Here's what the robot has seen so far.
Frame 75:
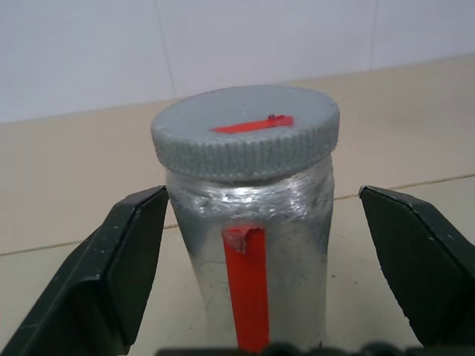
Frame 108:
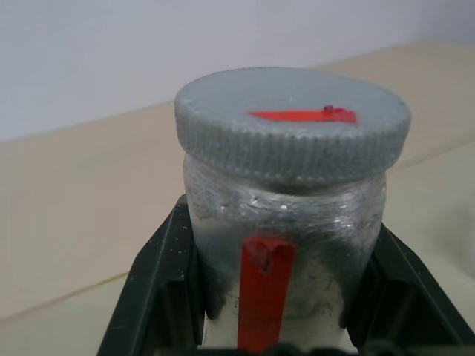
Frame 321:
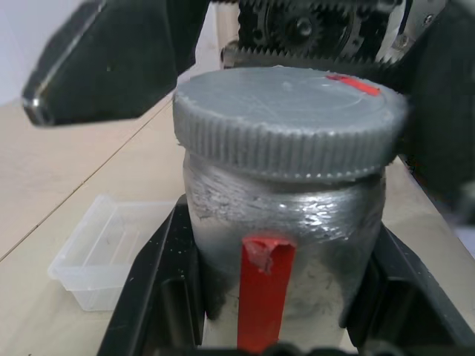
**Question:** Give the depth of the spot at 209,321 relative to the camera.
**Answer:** Roughly 7.3 centimeters

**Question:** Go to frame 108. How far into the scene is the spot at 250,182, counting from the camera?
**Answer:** Roughly 5.2 centimeters

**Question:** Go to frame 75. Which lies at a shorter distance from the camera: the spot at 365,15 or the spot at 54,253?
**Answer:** The spot at 54,253

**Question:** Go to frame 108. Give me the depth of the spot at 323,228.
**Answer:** Roughly 5.3 centimeters

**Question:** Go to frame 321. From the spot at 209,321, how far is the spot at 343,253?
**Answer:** Roughly 3.9 centimeters

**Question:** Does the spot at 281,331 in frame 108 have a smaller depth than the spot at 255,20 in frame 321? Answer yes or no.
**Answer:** Yes

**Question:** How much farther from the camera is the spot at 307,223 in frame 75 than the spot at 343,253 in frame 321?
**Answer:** 2.1 centimeters

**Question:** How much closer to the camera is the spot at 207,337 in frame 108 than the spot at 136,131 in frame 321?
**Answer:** 41.1 centimeters

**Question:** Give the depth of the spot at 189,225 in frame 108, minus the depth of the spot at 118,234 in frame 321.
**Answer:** -18.0 centimeters

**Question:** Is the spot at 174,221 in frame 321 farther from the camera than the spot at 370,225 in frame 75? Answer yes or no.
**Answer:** No

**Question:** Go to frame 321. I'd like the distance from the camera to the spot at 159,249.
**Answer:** Roughly 6.5 centimeters

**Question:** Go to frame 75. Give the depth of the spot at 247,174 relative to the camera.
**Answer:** Roughly 6.0 centimeters

